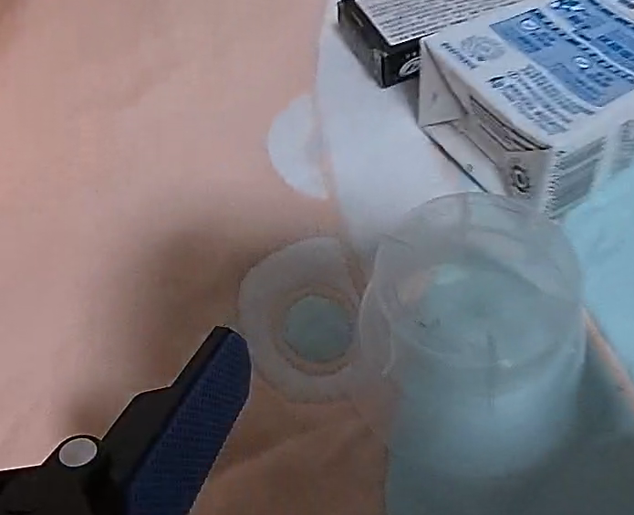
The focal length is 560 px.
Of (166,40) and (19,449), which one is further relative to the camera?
(166,40)

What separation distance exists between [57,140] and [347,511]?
0.580 ft

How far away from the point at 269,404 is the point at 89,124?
13.9 cm

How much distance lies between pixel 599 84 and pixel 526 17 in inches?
1.62

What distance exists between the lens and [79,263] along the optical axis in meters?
0.183

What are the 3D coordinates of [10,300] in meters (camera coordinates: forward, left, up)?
(0.177, 0.109, -0.018)

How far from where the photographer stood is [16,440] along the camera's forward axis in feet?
0.491

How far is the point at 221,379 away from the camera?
0.107 meters

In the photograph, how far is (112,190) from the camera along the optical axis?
199 millimetres

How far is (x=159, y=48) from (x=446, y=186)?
0.447 ft

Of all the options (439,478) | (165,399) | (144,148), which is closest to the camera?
(165,399)

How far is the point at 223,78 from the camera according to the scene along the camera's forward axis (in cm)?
22.5

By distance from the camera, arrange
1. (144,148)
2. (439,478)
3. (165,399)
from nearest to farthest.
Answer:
(165,399)
(439,478)
(144,148)

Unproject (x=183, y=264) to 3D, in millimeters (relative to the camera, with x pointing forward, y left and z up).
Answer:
(179, 43, -3)

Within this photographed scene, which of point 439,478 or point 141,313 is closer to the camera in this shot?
point 439,478

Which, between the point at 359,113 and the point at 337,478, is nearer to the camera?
the point at 337,478

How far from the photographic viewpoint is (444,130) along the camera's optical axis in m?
0.188

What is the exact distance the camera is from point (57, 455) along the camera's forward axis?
80 mm

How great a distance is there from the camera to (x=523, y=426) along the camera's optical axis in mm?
137

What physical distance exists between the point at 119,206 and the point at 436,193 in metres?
0.113

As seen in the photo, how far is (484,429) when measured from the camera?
0.138 meters

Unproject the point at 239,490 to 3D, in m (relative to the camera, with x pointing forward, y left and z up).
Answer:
(0.138, 0.023, -0.060)

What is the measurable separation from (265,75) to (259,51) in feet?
0.050
